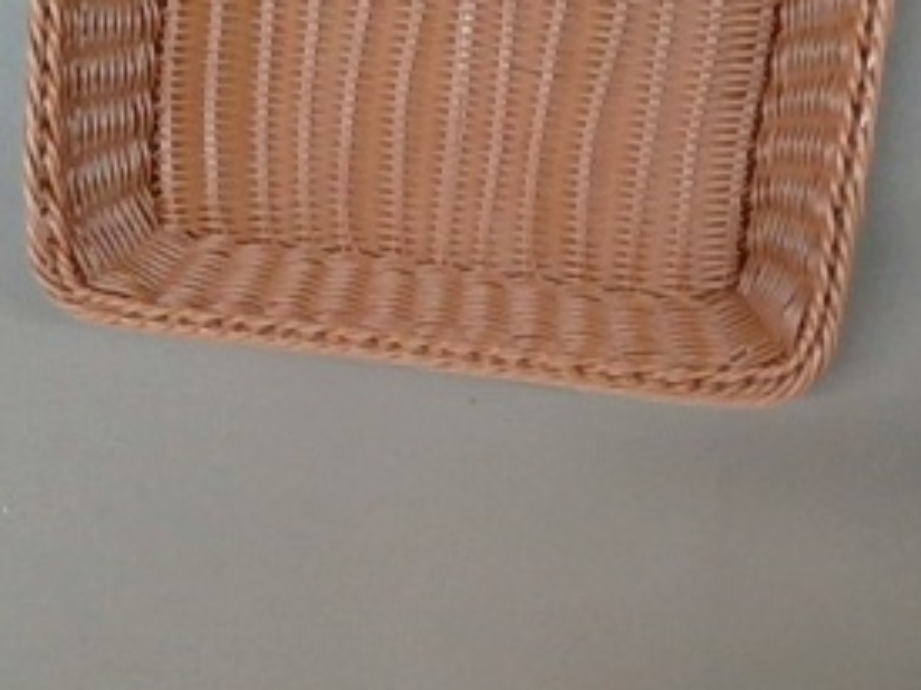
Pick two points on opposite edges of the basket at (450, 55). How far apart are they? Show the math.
Actual span ≈ 34.4 cm
Edge pixels: (30, 3), (874, 112)
Span in the image = √((874 - 30)² + (112 - 3)²) = 851 px
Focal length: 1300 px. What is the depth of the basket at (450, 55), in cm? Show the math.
Distance from the camera = focal length · actual span / span in the image = 1300 · 34.4 / 851 = 52.5 cm
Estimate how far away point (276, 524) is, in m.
0.63
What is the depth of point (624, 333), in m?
0.58
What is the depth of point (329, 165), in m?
0.59
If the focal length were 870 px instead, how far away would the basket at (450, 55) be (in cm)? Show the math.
Distance from the camera = focal length · actual span / span in the image = 870 · 34.4 / 851 = 35.2 cm
